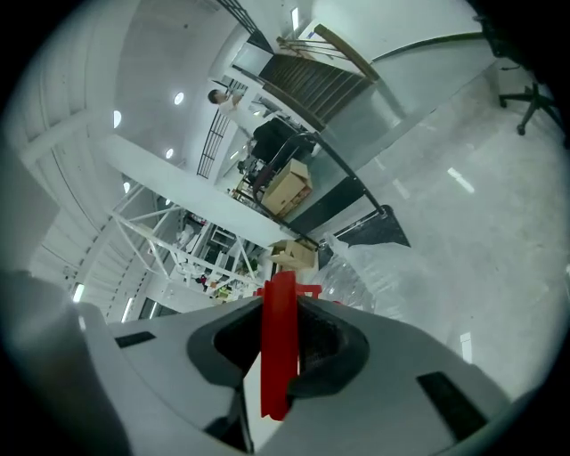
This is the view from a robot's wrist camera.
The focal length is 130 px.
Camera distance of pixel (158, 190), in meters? 1.031
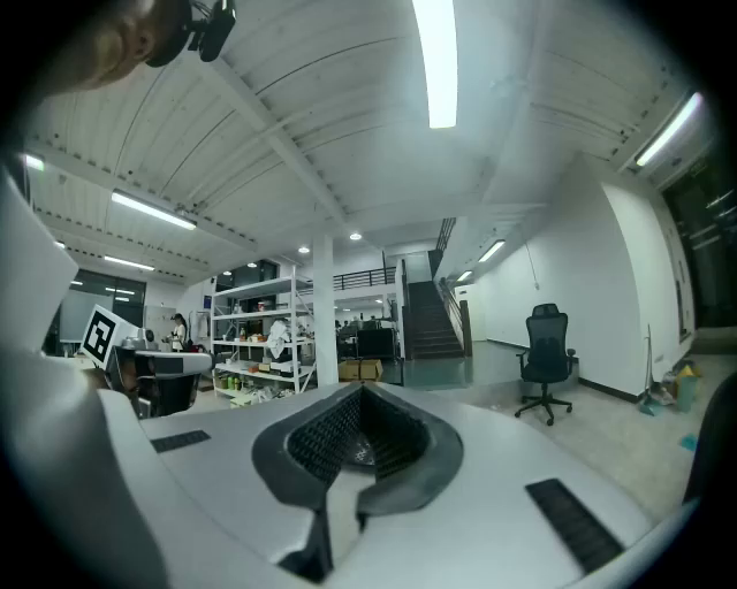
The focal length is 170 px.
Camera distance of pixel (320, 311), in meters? 2.452
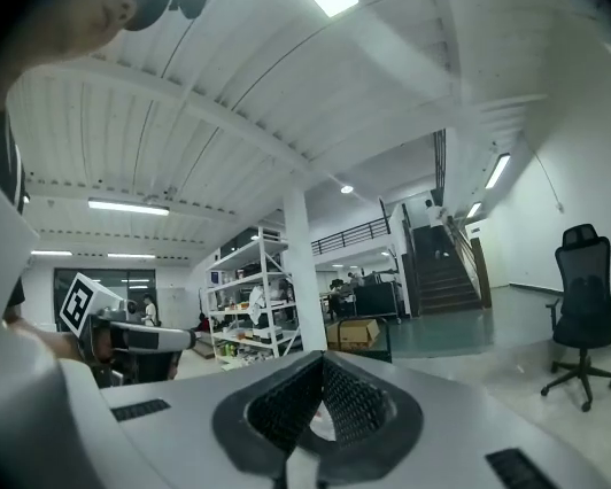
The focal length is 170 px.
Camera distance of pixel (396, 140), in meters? 1.742
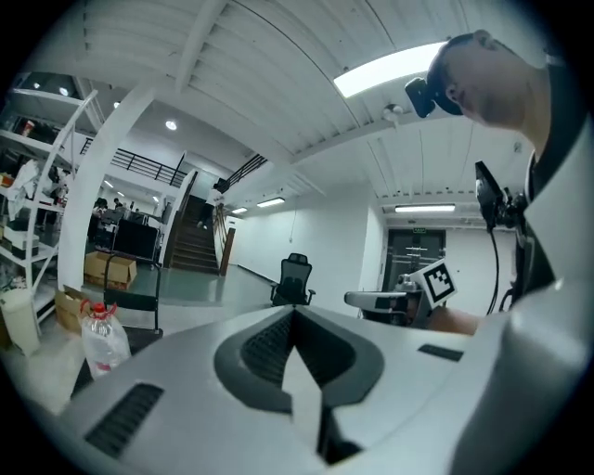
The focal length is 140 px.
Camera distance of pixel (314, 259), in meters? 3.081
